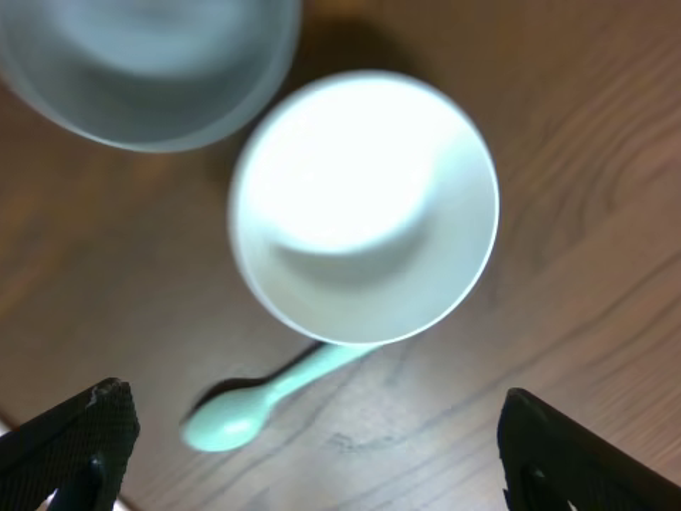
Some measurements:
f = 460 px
What depth would a depth sensor at the camera report for the surface at (x=406, y=112)? Roughly 22.0 centimetres from the viewpoint.
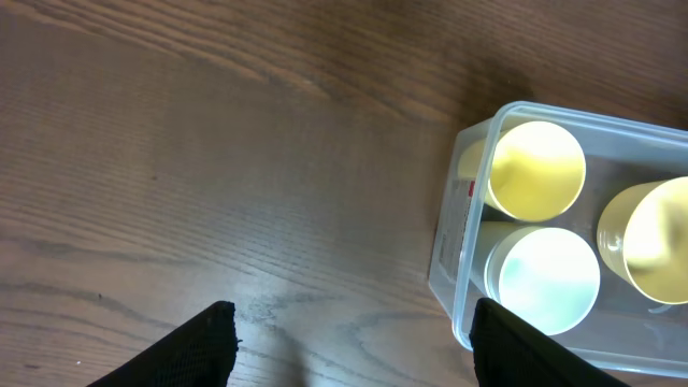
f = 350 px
What depth would a depth sensor at the camera report for the surface at (x=134, y=355)? Roughly 33.0 centimetres from the viewpoint.
